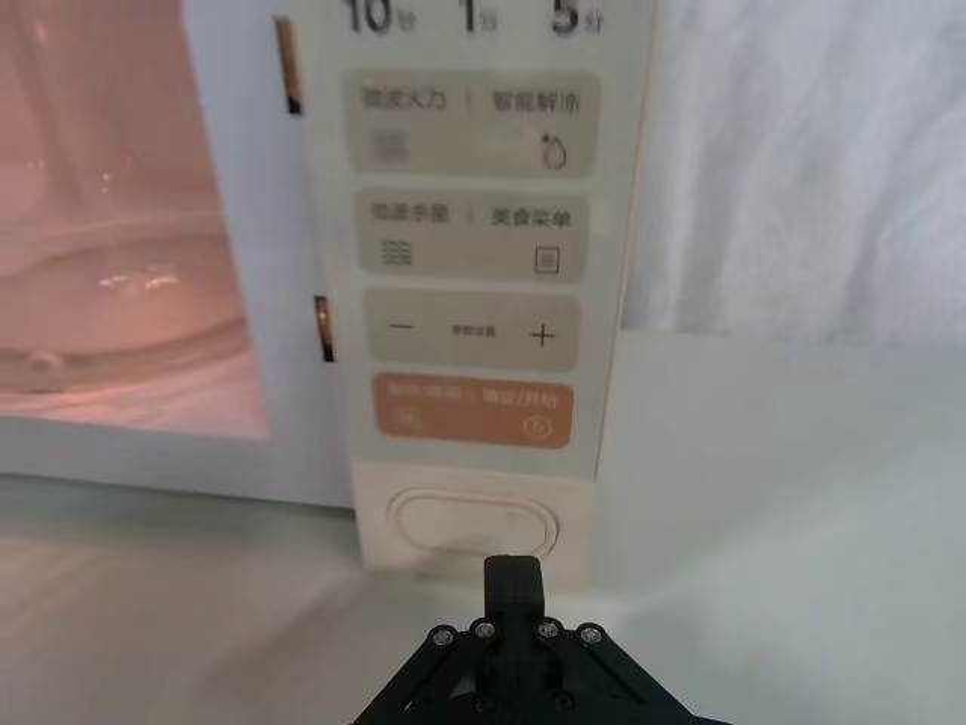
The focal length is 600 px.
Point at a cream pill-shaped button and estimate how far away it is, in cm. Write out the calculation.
Location: (444, 521)
Edges: (389, 517), (556, 532)
Apparent size = sqrt((556 - 389)^2 + (532 - 517)^2) = 168 px
Actual size: about 5.7 cm
Depth = focal length * actual size / apparent size = 600 * 5.7 / 168 = 20.4 cm
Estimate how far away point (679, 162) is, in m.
0.410
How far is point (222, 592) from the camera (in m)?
0.222
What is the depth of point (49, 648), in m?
0.201
